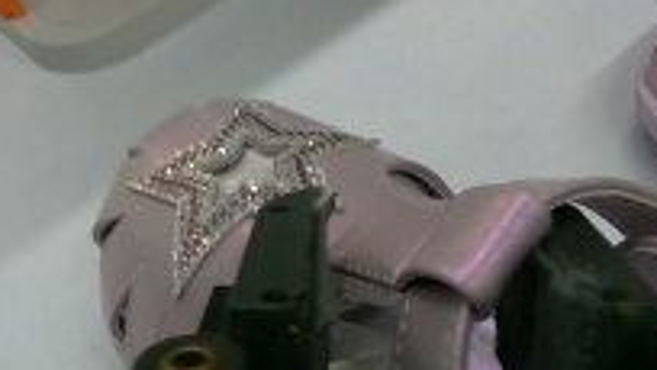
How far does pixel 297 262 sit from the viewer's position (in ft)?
0.27

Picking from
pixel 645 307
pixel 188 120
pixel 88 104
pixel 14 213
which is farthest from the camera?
pixel 88 104

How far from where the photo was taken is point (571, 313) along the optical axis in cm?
7.5

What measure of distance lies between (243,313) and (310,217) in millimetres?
25

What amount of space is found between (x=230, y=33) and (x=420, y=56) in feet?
0.21

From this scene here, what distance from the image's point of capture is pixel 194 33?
241 mm

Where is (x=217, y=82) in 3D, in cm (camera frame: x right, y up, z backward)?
(-3.5, 3.3, -22.4)

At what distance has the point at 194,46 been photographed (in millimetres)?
237

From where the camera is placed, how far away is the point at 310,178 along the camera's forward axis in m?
0.12

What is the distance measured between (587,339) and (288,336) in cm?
3.1

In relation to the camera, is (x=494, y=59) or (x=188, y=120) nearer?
(x=188, y=120)

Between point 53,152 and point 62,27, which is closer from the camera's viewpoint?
point 53,152

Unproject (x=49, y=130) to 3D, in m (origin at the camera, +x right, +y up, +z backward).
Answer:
(-0.086, 0.017, -0.219)

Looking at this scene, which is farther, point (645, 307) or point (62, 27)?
point (62, 27)

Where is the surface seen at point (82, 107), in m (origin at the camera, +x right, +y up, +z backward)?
(-0.077, 0.024, -0.224)

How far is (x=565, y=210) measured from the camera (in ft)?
0.31

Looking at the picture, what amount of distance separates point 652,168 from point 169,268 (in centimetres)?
13.2

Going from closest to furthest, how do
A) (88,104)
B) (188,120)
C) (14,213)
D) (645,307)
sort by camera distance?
1. (645,307)
2. (188,120)
3. (14,213)
4. (88,104)

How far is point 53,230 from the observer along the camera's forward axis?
194 millimetres

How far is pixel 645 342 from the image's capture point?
7.1 cm

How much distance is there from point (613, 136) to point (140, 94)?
0.14 metres

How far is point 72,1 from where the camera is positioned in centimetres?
24.6

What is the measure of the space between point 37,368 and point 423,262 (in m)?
0.12
